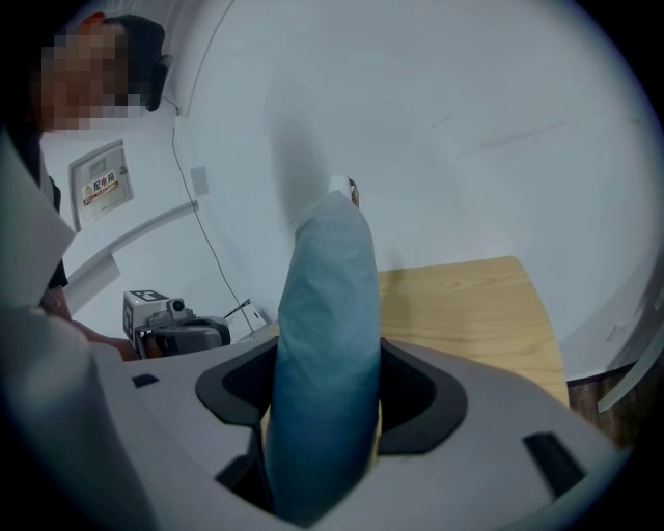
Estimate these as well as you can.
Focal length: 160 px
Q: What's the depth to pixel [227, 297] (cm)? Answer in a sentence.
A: From the viewpoint of this photo, pixel [227, 297] is 93.5 centimeters away.
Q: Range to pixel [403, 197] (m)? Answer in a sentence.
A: The range from the camera to pixel [403, 197] is 0.325 meters.
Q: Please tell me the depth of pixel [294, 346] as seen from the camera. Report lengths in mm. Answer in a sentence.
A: From the lens, pixel [294, 346] is about 83 millimeters away.
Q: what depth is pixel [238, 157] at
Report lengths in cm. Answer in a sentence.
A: Pixel [238, 157] appears at a camera distance of 53.2 centimeters.
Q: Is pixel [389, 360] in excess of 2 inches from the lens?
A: Yes
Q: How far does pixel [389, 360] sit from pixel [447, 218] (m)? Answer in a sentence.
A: From pixel [447, 218] to pixel [389, 360] it is 0.337 meters.
